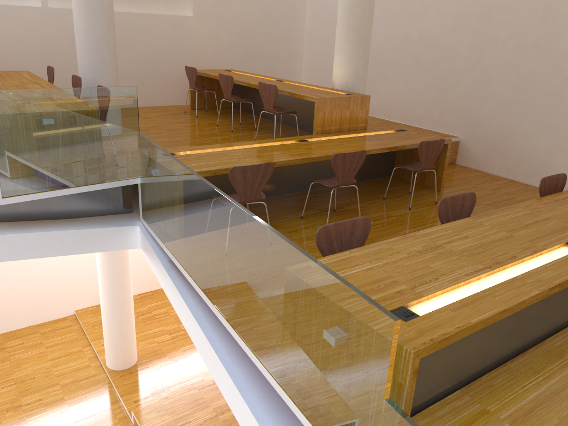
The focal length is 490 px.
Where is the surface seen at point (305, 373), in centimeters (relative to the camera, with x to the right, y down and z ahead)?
(10, 71, 218)

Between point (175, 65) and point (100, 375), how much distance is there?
4.81m

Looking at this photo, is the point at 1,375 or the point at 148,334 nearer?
the point at 1,375

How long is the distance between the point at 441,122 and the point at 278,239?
5.40 metres

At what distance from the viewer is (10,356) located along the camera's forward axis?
7.14 m

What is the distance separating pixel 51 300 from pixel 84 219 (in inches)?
173

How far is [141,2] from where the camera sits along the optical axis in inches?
295

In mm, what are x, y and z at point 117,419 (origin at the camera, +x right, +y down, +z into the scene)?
(-2066, 2569, 6117)

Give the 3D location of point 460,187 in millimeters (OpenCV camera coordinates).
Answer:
(2069, -303, 5778)

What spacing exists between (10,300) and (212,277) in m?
5.97

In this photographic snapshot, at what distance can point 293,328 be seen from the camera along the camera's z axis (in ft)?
7.29

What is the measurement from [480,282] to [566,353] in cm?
52

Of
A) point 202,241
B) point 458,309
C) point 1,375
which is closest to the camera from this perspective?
point 458,309

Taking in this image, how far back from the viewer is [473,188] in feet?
18.9

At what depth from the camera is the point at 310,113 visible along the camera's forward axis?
21.1 ft

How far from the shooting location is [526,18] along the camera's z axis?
18.8 ft

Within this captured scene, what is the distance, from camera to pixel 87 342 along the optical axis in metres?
7.54

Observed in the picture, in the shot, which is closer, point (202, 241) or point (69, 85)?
point (202, 241)

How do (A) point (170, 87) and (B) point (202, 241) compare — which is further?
(A) point (170, 87)

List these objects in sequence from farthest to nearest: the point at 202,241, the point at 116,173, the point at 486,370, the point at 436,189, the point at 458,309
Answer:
the point at 436,189, the point at 116,173, the point at 202,241, the point at 486,370, the point at 458,309

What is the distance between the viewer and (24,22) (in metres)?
6.53

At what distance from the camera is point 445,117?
6872 mm

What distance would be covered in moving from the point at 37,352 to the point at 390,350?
23.2 ft
